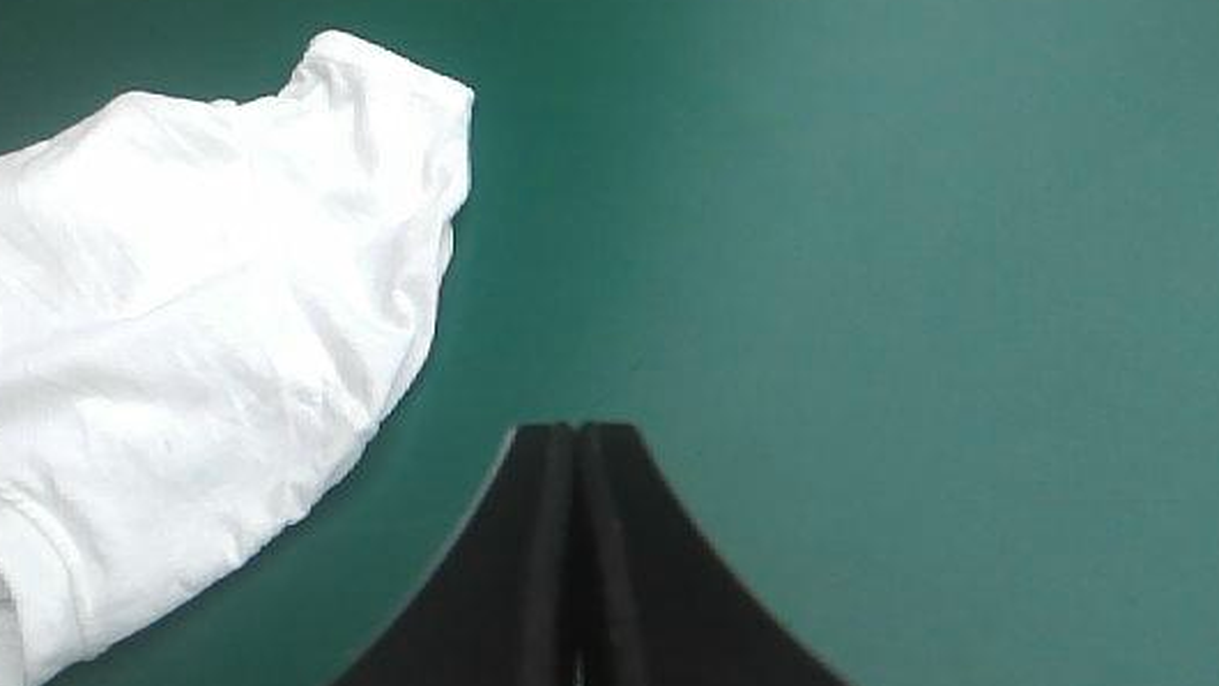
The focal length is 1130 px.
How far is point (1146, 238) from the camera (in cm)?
48.0
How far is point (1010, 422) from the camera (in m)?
0.43
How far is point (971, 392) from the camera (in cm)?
43.9
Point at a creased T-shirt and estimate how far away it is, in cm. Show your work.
Pixel: (111, 351)
Edges: (144, 95), (144, 624)
Size in the image = 624 - 95 = 529 px
Physical size ~ 21.4 cm
Depth = focal length * physical size / size in the image = 1130 * 21.4 / 529 = 45.7 cm
